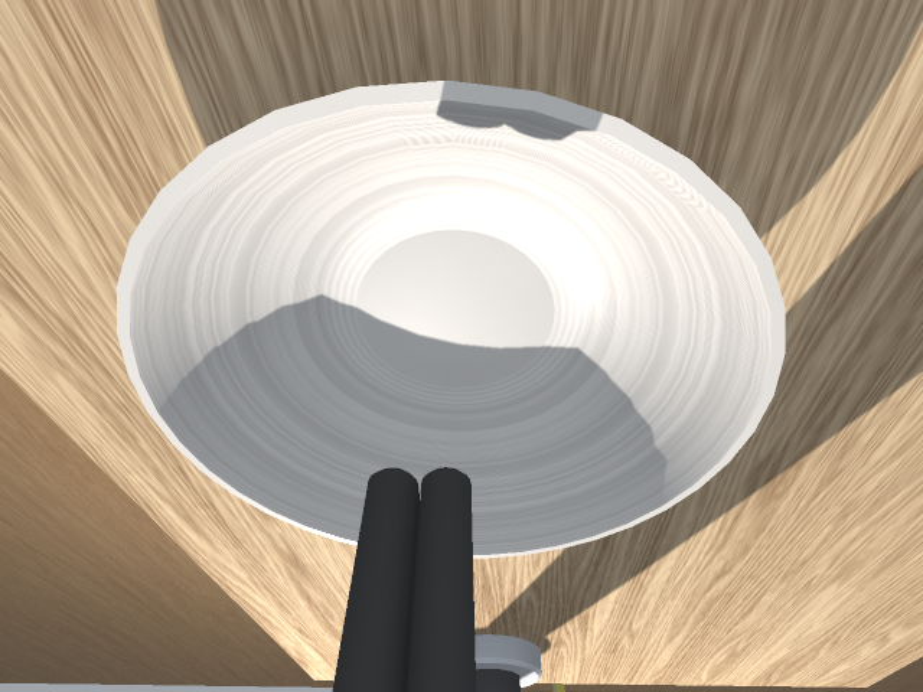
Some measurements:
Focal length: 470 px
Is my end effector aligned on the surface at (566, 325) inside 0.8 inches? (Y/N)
N.
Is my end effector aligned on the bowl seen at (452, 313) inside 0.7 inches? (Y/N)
Y.
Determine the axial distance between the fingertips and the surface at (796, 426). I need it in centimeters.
Still 7.2 centimeters.
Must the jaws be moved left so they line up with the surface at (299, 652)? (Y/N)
Y.
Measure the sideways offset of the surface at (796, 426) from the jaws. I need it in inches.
Estimate: 6.3 inches right.
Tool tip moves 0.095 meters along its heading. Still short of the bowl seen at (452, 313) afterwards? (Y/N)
N.
